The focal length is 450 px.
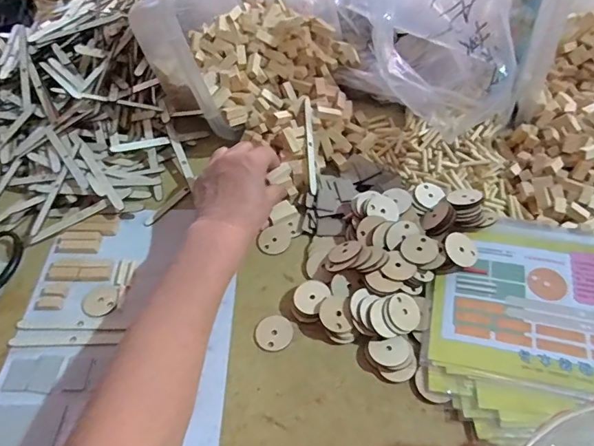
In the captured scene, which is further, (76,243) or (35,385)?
(76,243)

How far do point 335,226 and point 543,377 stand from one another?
0.752 feet

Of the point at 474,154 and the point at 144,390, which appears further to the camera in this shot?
the point at 474,154

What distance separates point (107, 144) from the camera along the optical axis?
1.783 ft

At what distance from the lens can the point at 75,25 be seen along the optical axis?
0.592m

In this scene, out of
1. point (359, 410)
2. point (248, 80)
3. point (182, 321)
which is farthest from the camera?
point (248, 80)

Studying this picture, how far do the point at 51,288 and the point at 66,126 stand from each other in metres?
0.207

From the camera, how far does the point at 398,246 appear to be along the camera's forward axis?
433 mm

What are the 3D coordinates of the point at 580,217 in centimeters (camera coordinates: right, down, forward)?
(29.0, -0.6, 45.8)

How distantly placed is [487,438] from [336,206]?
10.02 inches

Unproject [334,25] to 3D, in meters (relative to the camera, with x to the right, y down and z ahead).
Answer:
(0.052, -0.269, 0.614)

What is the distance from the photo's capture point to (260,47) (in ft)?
1.841

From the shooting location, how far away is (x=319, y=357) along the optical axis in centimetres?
39.8

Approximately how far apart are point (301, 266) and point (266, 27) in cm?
31.5

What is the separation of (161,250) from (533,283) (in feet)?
1.199

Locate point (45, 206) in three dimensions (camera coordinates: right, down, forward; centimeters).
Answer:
(-27.3, -1.7, 48.7)

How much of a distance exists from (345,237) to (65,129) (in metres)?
0.364

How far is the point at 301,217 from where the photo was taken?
1.587 ft

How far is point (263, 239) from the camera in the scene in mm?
476

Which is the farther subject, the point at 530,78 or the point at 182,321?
the point at 530,78

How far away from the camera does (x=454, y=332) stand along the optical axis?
15.39 inches

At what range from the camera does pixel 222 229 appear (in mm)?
383

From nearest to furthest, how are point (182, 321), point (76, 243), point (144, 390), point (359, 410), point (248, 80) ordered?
point (144, 390) → point (182, 321) → point (359, 410) → point (76, 243) → point (248, 80)
